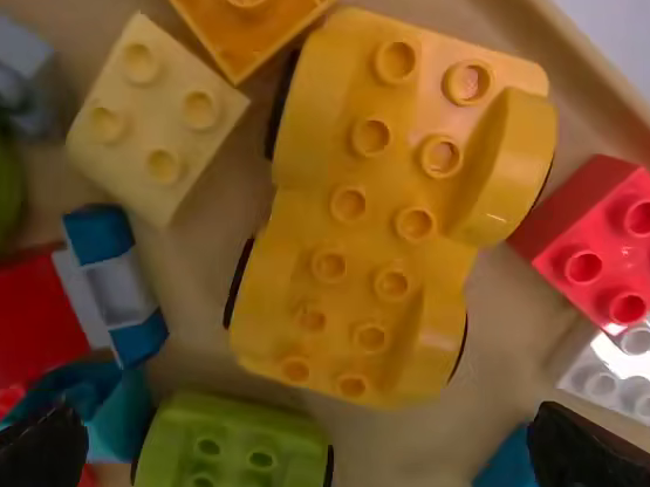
**How far is the red brick at 607,240 from the end of the gripper fingers (mm)?**
83 mm

**Is the pale yellow brick at 156,117 right of the gripper or left of it?**
Left

**If the jaws kept going straight ahead, would they pass within 50 mm of the orange-yellow brick at 257,16?**
No

**Give the along-axis distance from the fingertip plane to the pale yellow brick at 156,117. Use mm.**
42 mm

**How far forward is the orange-yellow brick at 257,16, measured from the fingertips along where the gripper points (mm)?**
39 mm

**Tell me the up/down offset of the pale yellow brick at 156,117 relative to the end effector's line of sight in the wrist image. Use mm.**
Up 56 mm

